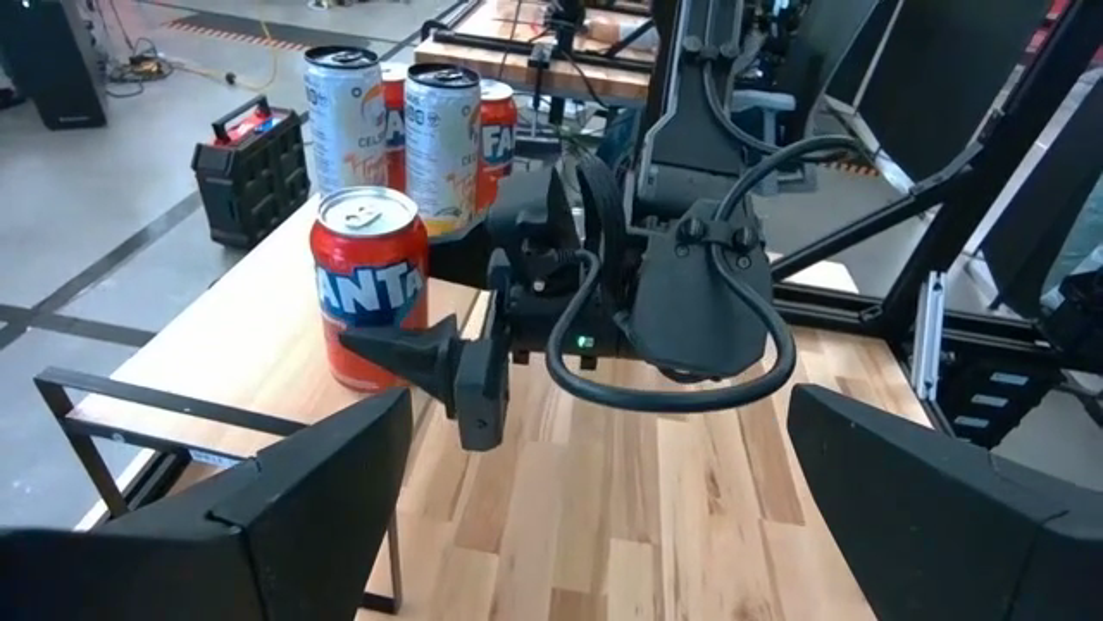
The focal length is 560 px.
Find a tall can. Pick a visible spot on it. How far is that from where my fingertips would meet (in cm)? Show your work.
Where the fingertips would meet: pixel (606, 413), depth ≈ 11.0 cm
Tall can: pixel (342, 80), depth ≈ 40.3 cm
Forward = object depth - fingertip depth = 40.3 - 11.0 = 29.3 cm
Right of the fingertips ≈ -16.5 cm
Down from the fingertips ≈ -19.0 cm
Total distance = √(forward² + right² + down²) = √(29.3² + (-16.5)² + (-19.0)²) = 38.6 cm
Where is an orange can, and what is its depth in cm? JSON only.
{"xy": [500, 109], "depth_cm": 49.1}
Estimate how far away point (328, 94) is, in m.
0.407
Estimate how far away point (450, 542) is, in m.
0.449
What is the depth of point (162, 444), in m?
0.321
